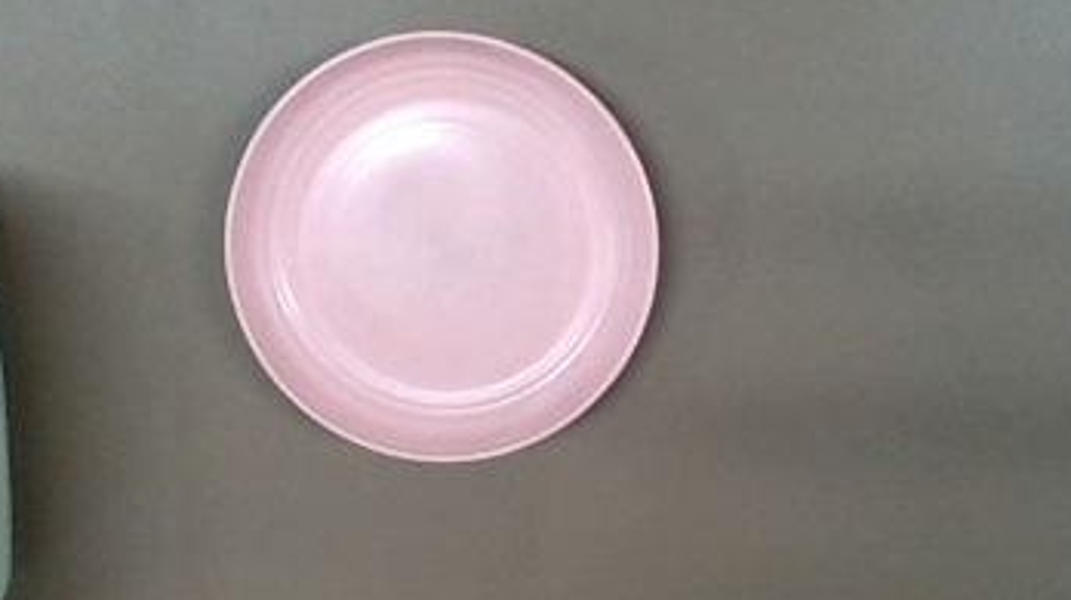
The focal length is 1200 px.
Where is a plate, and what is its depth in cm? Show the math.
Pixel: (441, 223)
Endpoints: (226, 246), (657, 246)
Span in pixels = 657 - 226 = 431 px
True span ~ 20.0 cm
Depth = focal length * true span / span in pixels = 1200 * 20.0 / 431 = 55.7 cm
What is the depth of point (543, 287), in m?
0.567
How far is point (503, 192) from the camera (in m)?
0.558
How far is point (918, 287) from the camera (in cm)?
55.7
